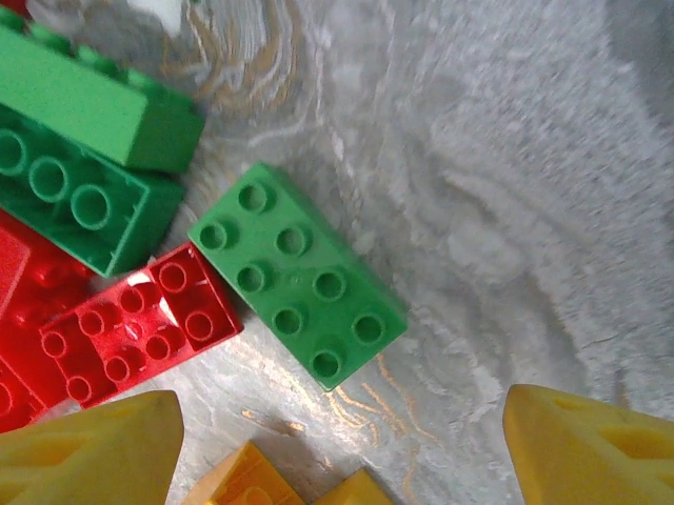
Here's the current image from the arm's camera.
* **estimated depth of the green brick at (297, 274):** 0.117 m
* **distant one of point (512, 404), point (401, 270):** Point (401, 270)
* **point (482, 420) → the green brick at (297, 274) length:** 0.078 m
